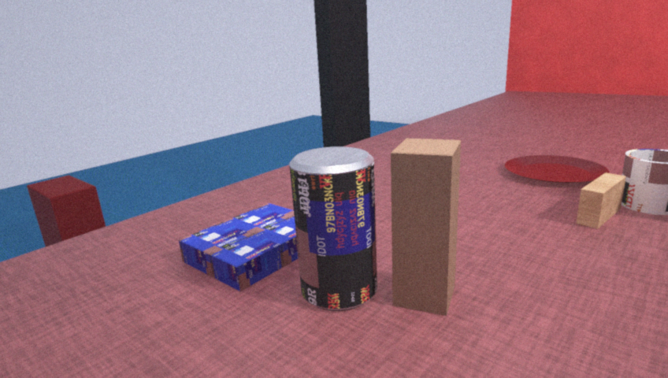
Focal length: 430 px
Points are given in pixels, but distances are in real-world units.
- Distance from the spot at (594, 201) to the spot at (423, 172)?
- 262 mm
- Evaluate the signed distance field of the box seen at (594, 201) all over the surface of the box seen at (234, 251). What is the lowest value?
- 274 mm
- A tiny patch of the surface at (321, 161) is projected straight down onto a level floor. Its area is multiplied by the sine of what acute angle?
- 90°
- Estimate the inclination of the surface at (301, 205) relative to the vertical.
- 0°
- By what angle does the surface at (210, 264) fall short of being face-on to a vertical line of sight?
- 90°
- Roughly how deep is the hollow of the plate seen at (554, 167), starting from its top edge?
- 7 mm
